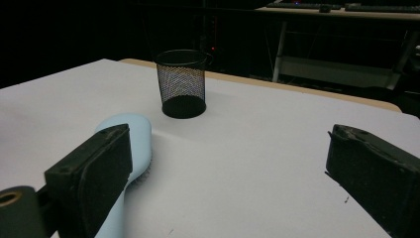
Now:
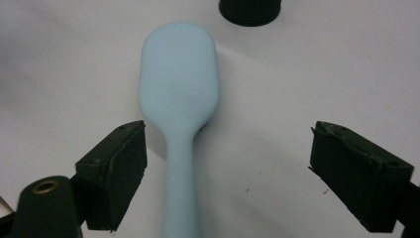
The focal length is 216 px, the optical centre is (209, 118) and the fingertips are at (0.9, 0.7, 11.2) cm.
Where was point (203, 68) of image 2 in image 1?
[138, 138]
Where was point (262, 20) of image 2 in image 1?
[193, 113]
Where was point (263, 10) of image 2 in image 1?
[192, 107]
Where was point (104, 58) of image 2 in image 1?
[61, 141]
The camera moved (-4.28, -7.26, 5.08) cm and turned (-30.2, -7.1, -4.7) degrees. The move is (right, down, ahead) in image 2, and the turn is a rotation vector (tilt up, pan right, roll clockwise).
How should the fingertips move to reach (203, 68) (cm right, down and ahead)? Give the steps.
Match in image 1: (138, 138)
Lens distortion: small
Without the rotation = (138, 138) rotated by (30.2, 7.1, 4.7) degrees = (165, 14)
Parallax in y = 14 - 68 = -54 px
Pixels from centre = 14 - 118 = -104 px
Depth = (focal length × move down - pixels from centre × move ahead) / parallax = (216 × (-7.26) - (-104) × 5.08) / (-54) = (-1568.16 - (-528.32)) / (-54) = -1039.84 / (-54) = 19.3 cm
Right of the camera = (x - centre x) × depth / focal length = (203 - 209) × 19.3 / 216 = -0.5 cm
Down from the camera = (y - centre y) × depth / focal length = (68 - 118) × 19.3 / 216 = -4.5 cm
From the fingertips = (right, down, depth) - fingertips = (-0.5, -4.5, 19.3) - (0.9, 0.7, 11.2) = (-1.4, -5.2, 8.1) cm
Is that point where the fingertips would close? no
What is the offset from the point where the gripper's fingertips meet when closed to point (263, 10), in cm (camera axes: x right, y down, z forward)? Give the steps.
Match in image 1: (192, 107)
Lens distortion: small
Without the rotation = (192, 107) rotated by (30.2, 7.1, 4.7) degrees = (225, -23)
Parallax in x = 225 - 263 = -38 px
Pixels from centre = 225 - 209 = 16 px
Depth = (focal length × move right - pixels from centre × move ahead) / parallax = (216 × (-4.28) - 16 × 5.08) / (-38) = (-924.48 - 81.28) / (-38) = -1005.76 / (-38) = 26.5 cm
Right of the camera ≈ 6.8 cm
Down from the camera ≈ -13.3 cm
From the fingertips = (right, down, depth) - fingertips = (6.8, -13.3, 26.5) - (0.9, 0.7, 11.2) = (5.9, -14.0, 15.3) cm
Is that point where the fingertips would close? no
